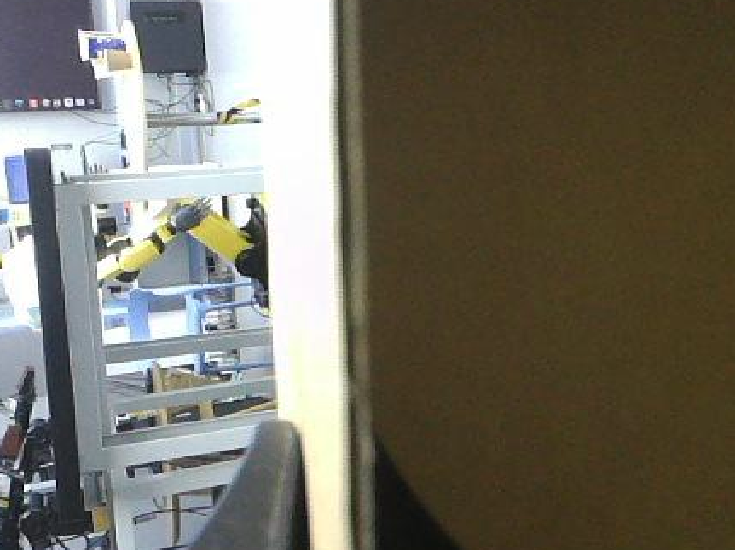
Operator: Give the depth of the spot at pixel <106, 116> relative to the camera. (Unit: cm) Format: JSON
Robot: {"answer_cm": 461.1}
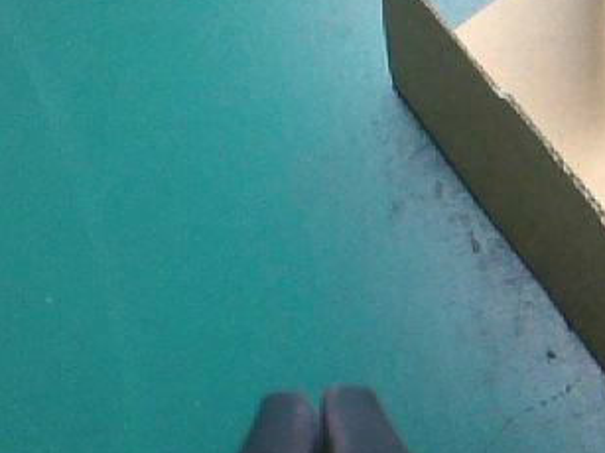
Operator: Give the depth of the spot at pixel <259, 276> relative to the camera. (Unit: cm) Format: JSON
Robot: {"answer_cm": 39.2}
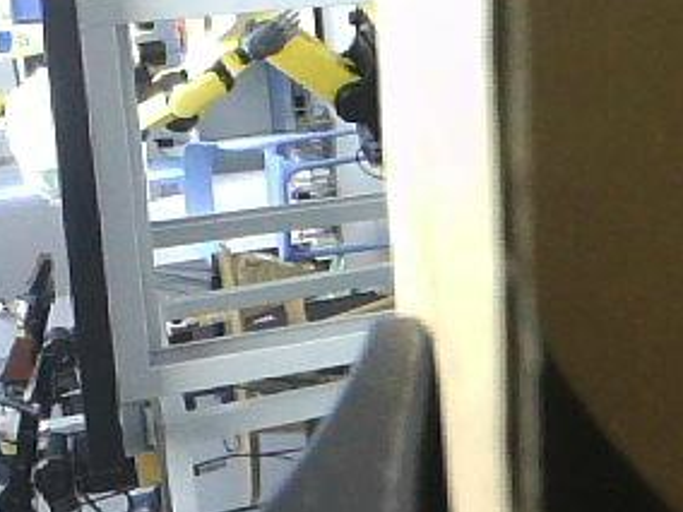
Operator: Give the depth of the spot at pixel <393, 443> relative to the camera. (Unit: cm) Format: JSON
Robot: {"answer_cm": 9.3}
